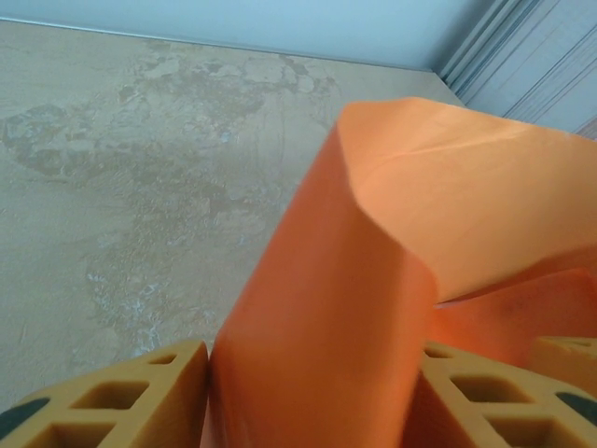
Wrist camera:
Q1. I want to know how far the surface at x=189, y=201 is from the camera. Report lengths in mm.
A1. It's 292 mm away.

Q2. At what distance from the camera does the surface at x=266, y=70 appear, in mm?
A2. Roughly 452 mm from the viewpoint.

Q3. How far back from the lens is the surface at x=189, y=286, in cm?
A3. 25.0 cm.

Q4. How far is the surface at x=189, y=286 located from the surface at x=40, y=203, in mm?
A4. They're about 115 mm apart.

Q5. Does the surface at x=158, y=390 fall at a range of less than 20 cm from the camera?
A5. Yes.

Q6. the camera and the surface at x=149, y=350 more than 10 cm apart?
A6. Yes.

